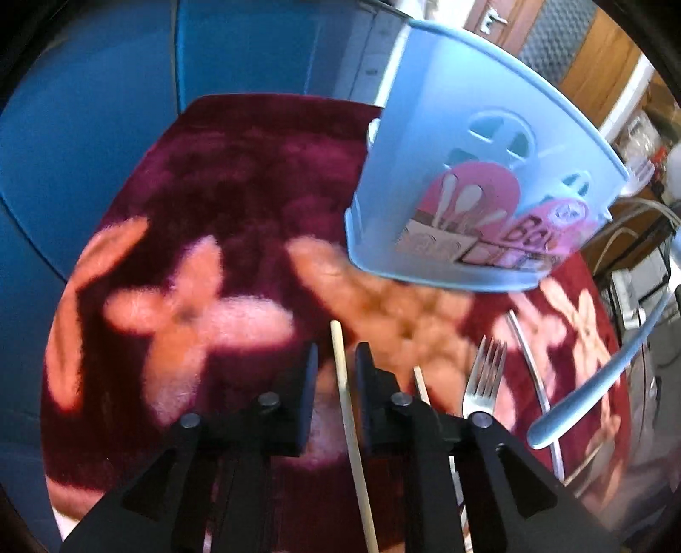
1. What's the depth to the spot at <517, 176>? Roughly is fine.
9 centimeters from the camera.
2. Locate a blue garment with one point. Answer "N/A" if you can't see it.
N/A
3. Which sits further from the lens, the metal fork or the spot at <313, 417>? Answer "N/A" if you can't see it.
The metal fork, I'd say.
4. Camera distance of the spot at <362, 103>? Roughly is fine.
31 centimeters or so.
